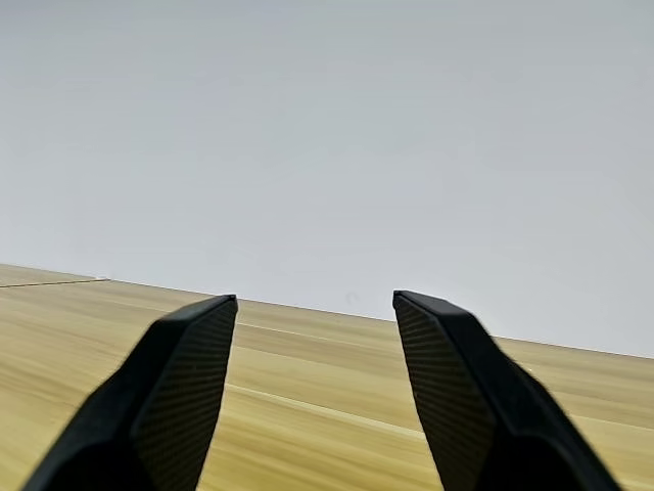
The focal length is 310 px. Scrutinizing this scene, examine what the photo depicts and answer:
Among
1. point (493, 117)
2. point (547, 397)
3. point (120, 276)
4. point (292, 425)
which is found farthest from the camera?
point (120, 276)

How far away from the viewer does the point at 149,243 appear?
0.714 metres

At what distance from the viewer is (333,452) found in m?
0.237

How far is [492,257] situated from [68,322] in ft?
2.184

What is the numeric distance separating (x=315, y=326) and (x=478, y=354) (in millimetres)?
476

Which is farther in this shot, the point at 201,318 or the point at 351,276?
the point at 351,276

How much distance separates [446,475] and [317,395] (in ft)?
0.850

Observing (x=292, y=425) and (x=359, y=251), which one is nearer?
(x=292, y=425)

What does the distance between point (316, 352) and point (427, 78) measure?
466 mm

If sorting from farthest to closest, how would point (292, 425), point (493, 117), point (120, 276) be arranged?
point (120, 276), point (493, 117), point (292, 425)

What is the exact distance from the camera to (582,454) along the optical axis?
0.152ft

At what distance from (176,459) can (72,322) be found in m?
0.527

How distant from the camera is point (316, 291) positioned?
61.8 cm

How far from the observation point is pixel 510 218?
0.499 m

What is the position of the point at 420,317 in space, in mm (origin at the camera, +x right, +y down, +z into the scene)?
(24, 14, 78)

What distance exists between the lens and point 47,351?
35.8 centimetres

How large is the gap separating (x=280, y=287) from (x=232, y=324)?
0.546m

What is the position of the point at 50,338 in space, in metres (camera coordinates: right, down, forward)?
(-0.355, 0.095, 0.397)

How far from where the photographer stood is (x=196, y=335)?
72mm

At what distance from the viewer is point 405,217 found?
551 mm

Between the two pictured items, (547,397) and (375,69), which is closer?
(547,397)

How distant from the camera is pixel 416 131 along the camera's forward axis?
0.523 metres

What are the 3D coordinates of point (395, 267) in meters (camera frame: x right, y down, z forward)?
(0.128, 0.007, 0.570)
